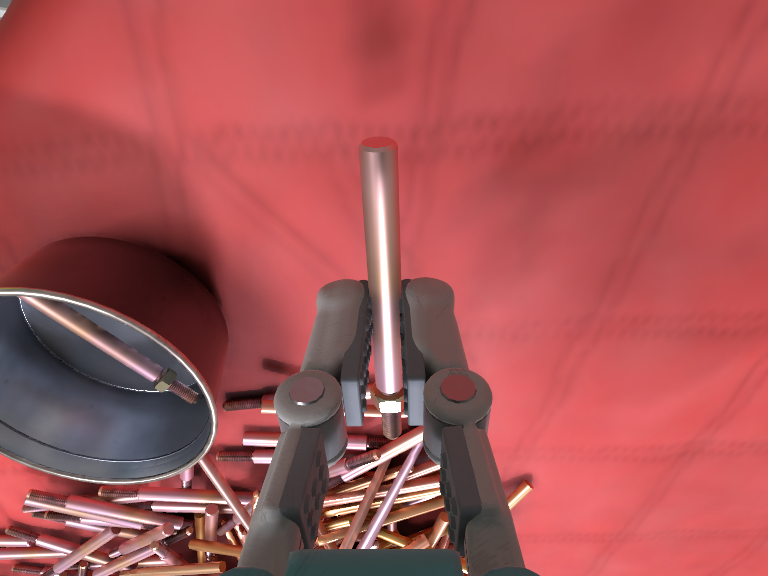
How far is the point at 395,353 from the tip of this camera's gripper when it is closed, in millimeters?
13

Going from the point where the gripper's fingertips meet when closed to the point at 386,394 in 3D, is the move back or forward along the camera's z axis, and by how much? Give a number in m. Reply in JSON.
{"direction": "forward", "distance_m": 0.021}

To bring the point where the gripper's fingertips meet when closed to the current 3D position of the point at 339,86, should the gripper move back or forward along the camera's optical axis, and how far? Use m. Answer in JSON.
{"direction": "forward", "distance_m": 0.052}

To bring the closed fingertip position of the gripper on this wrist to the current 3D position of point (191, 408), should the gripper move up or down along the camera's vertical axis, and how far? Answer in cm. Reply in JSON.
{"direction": "down", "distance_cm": 4.9}

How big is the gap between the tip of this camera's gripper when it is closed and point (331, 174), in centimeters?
9.3

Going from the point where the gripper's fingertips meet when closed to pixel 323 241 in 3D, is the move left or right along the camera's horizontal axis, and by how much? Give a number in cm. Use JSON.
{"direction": "left", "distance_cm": 2.6}

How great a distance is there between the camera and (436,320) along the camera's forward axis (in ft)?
0.361

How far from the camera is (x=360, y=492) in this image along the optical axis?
11.36 inches

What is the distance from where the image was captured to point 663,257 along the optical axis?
0.211m

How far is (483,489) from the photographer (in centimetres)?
7.8

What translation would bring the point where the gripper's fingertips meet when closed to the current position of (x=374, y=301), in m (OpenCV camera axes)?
(-0.003, -0.007, 0.001)

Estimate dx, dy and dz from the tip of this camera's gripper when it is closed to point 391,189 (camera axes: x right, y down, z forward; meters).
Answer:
(0.001, -0.031, -0.016)

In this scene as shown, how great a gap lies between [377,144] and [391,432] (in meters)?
0.088

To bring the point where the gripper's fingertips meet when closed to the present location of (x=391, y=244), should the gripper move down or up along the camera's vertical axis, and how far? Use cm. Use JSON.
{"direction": "up", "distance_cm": 2.0}

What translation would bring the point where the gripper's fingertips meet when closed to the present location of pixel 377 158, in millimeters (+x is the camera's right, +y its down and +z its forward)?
(-2, -36, -21)

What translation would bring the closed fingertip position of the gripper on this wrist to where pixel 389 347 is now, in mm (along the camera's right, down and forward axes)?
(1, 5, 8)

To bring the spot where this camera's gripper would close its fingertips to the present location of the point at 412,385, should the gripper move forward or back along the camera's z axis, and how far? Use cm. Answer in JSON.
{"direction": "back", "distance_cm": 2.2}

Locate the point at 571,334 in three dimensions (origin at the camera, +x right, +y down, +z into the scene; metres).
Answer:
(0.090, 0.022, 0.239)
